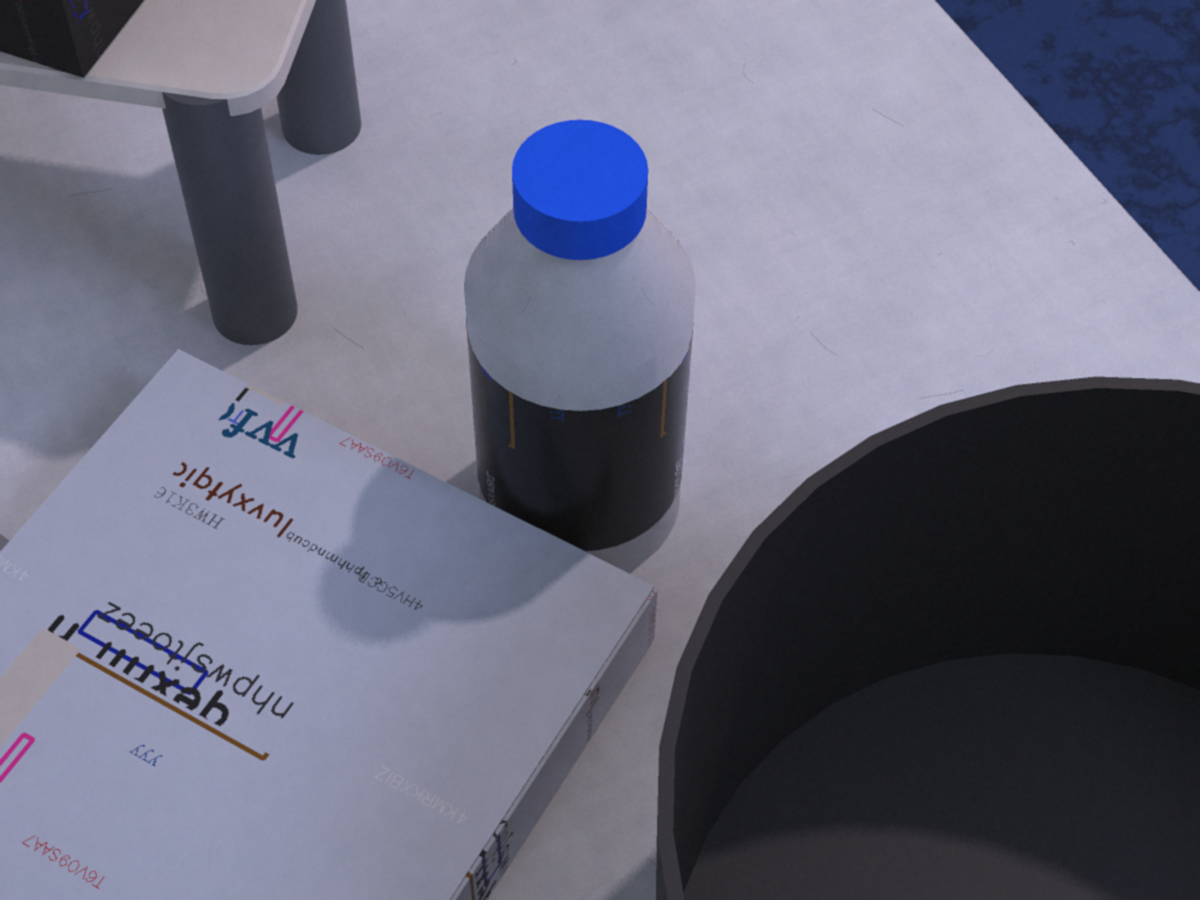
Measured from the camera, the closer of the bottle seen at (582, 347) and the surface at (696, 332) is the bottle seen at (582, 347).
Between the surface at (291, 111) and the surface at (911, 478), the lens is nearest to the surface at (911, 478).
Seen from the camera, the surface at (638, 440) lies at a depth of 19.2in.
The distance from the bottle seen at (582, 347) to the surface at (911, 478) is 3.1in.
The image puts the surface at (399, 753) at a depth of 18.7in.
The estimated depth of the surface at (794, 183) from the camera is 24.2in.
Along the camera's viewing axis, the surface at (171, 610) is 19.6in out.
